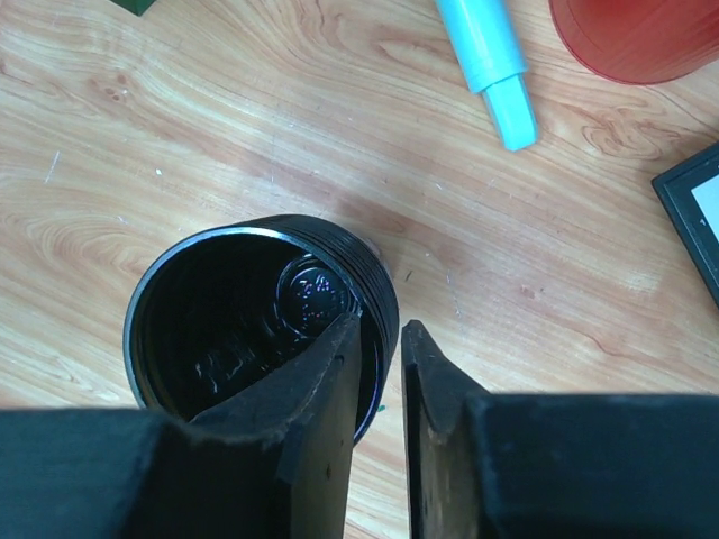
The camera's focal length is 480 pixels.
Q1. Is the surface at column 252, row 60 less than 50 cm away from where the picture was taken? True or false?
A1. True

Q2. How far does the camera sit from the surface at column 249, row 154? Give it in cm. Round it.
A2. Approximately 30 cm

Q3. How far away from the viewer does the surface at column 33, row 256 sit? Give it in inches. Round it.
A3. Approximately 13 in

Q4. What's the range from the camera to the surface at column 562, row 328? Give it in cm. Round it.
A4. Approximately 28 cm

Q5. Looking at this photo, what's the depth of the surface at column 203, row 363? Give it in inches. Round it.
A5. Approximately 8 in

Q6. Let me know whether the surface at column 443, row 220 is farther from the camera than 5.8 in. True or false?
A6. True

